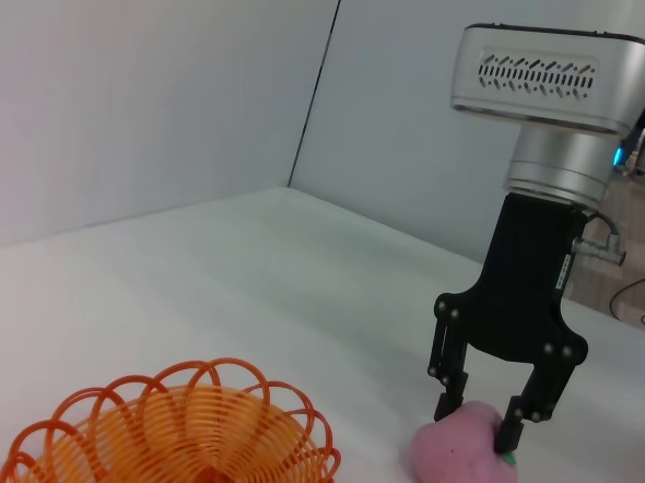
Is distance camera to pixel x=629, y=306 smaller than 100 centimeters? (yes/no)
No.
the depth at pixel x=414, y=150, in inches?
34.2 inches.
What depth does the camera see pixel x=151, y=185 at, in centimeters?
66.7 centimeters.
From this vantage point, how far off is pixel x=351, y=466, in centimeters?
39.7 centimeters.
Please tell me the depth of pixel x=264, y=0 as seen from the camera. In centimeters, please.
71.1 centimeters.
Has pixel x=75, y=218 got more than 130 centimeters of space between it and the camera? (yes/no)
No.
